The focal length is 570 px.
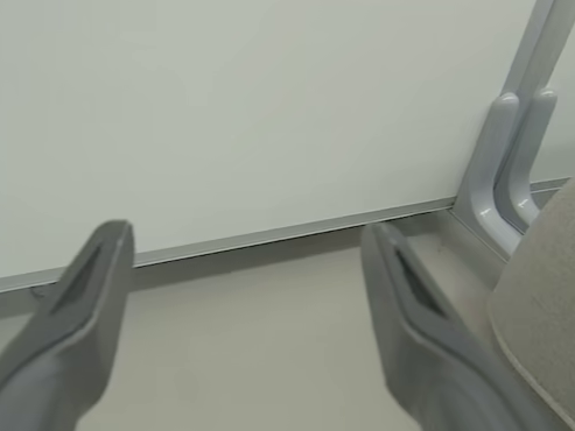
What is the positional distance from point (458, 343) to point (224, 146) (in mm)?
519

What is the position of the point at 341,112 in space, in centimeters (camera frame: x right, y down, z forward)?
(5.9, -11.3, 62.6)

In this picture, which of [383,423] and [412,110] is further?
[412,110]

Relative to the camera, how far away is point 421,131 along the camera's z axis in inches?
27.56

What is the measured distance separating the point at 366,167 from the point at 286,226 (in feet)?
0.393

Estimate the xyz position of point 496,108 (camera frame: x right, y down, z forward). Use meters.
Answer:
(0.257, -0.133, 0.724)

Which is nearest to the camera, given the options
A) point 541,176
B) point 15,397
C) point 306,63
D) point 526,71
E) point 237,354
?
point 15,397

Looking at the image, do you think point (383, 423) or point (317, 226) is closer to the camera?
point (383, 423)

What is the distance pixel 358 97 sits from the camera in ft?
2.047

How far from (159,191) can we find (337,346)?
271mm

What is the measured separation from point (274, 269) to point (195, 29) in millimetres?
351

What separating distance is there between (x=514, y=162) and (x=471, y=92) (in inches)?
5.89

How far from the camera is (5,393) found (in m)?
0.066

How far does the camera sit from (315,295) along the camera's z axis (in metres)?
0.723

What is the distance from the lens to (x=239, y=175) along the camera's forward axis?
61.7 centimetres

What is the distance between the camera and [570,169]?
35.30 inches

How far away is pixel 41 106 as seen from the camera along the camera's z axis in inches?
18.52

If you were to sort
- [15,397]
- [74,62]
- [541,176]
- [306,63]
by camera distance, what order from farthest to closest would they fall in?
[541,176] > [306,63] > [74,62] > [15,397]

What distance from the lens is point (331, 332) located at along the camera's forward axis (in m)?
0.677

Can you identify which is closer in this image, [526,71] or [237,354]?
[237,354]

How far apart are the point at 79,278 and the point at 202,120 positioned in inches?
18.85

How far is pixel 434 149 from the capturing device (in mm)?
731

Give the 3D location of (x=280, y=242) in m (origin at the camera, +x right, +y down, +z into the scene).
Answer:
(-0.008, 0.037, 0.791)
